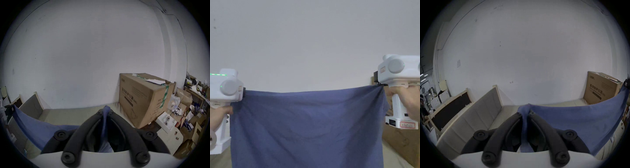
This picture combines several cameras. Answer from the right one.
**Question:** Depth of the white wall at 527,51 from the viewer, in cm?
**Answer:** roughly 72 cm

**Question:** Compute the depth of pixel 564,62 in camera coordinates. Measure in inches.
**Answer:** roughly 28 in

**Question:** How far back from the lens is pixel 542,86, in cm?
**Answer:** roughly 86 cm

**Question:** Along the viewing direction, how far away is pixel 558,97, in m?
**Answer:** roughly 0.88 m

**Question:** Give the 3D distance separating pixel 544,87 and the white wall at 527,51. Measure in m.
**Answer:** roughly 0.54 m

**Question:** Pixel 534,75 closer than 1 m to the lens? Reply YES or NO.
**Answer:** YES

